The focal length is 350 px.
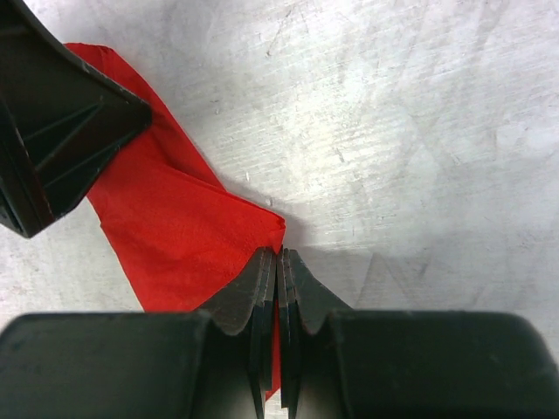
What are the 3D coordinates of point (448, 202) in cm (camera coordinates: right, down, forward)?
(6.9, -0.2, 13.8)

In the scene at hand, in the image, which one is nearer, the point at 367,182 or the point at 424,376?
the point at 424,376

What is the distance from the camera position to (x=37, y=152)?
117mm

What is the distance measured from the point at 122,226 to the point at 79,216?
47 mm

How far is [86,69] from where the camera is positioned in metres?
0.125

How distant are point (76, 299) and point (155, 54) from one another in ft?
0.500

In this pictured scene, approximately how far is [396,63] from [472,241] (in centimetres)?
7.9

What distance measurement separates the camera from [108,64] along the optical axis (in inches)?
7.05

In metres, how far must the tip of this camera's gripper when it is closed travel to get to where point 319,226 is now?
0.025

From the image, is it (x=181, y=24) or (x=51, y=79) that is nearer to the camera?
(x=51, y=79)

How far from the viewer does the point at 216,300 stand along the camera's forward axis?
0.086 meters

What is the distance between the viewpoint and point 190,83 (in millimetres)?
171

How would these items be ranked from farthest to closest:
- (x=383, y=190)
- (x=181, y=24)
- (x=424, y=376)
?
(x=181, y=24)
(x=383, y=190)
(x=424, y=376)

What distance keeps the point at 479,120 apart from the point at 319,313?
0.106 m

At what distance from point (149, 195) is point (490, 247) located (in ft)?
0.506

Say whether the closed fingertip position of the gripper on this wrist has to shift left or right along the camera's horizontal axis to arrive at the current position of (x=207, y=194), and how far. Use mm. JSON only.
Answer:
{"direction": "left", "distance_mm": 31}

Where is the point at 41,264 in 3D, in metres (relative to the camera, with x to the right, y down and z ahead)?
(-0.151, 0.036, 0.217)

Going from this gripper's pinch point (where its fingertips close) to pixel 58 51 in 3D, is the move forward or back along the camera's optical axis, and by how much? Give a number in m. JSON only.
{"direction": "back", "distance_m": 0.040}

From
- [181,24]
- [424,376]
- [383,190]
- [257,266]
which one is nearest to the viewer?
[424,376]

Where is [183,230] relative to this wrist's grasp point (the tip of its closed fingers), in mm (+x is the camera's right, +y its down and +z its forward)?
(-43, -8, 20)

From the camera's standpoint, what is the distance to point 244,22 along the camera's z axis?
0.524ft

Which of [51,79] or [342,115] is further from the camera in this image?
[342,115]

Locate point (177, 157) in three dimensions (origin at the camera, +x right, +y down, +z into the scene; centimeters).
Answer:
(-5.0, -2.5, 17.2)

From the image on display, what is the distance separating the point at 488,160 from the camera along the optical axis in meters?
0.132

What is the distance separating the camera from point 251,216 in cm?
16.0

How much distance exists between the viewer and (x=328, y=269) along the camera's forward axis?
0.157m

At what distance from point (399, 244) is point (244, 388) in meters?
0.104
